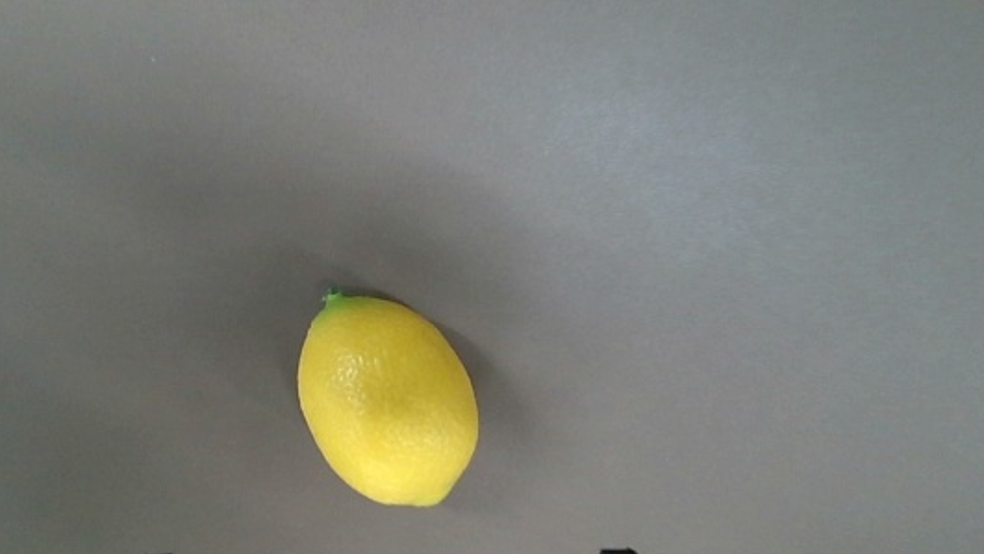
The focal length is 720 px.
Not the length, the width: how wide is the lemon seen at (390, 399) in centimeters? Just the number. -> 8
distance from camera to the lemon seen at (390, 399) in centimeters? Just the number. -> 26
